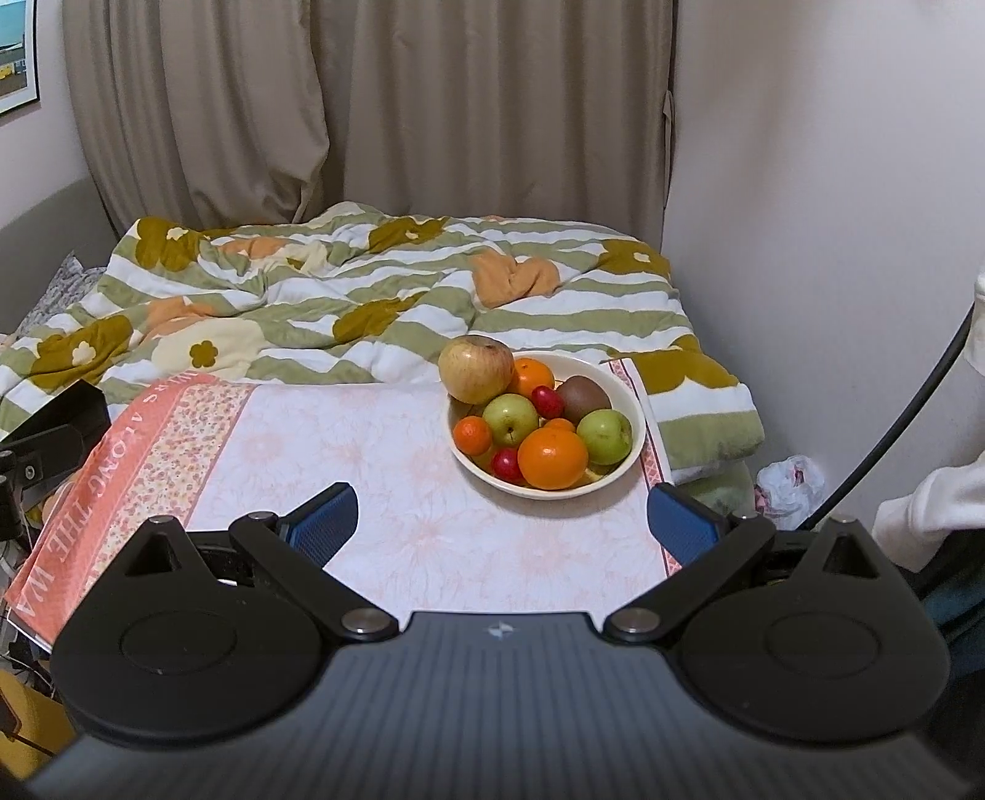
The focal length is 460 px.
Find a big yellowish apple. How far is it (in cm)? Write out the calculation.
Position in the image: (476, 368)
Edge pixels: (441, 352), (508, 386)
Size in pixels = sqrt((508 - 441)^2 + (386 - 352)^2) = 75 px
Actual size: about 7.3 cm
Distance = focal length * actual size / size in pixels = 460 * 7.3 / 75 = 44.8 cm
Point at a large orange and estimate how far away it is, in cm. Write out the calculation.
Position in the image: (553, 458)
Edge pixels: (524, 480), (582, 440)
Size in pixels = sqrt((582 - 524)^2 + (480 - 440)^2) = 70 px
Actual size: about 6.0 cm
Distance = focal length * actual size / size in pixels = 460 * 6.0 / 70 = 39.4 cm
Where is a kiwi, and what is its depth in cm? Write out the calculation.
Position in the image: (583, 399)
Edge pixels: (563, 405), (601, 387)
Size in pixels = sqrt((601 - 563)^2 + (405 - 387)^2) = 42 px
Actual size: about 4.5 cm
Distance = focal length * actual size / size in pixels = 460 * 4.5 / 42 = 49.3 cm
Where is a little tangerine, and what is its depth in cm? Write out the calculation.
Position in the image: (473, 434)
Edge pixels: (466, 416), (479, 455)
Size in pixels = sqrt((479 - 466)^2 + (455 - 416)^2) = 41 px
Actual size: about 3.7 cm
Distance = focal length * actual size / size in pixels = 460 * 3.7 / 41 = 41.5 cm
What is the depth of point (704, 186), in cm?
110.5
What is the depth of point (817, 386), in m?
0.725
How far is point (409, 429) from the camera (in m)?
0.484
